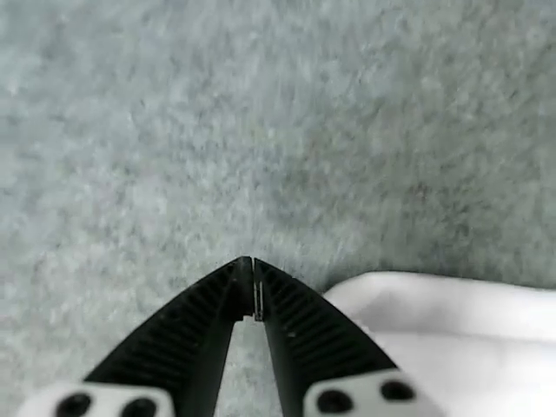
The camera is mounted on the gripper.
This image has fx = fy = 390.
Query: Give the depth of point (x=309, y=240) relative to the camera. Roughly is fine. Answer in a sentence.
Result: Point (x=309, y=240) sits about 134mm away.
Query: How far off is point (x=23, y=109) from whoever took this picture? Roughly is fine. Answer in a sentence.
Result: The camera is 119mm from point (x=23, y=109).
Query: Estimate the camera's range to point (x=423, y=141). Roughly is fine. Tell me briefly.
Result: 124mm, roughly.
Query: What's the as-the-crow-flies distance from point (x=500, y=347) to point (x=442, y=16)? Roughly is fine. Tell me briefly.
Result: ~117mm
Query: what depth is point (x=442, y=16) at
Roughly is fine. Tell me briefly.
Result: Roughly 113mm.
Query: Please tell me the depth of point (x=404, y=77) as seen from the camera. Roughly is fine. Tell me briefly.
Result: Roughly 118mm.
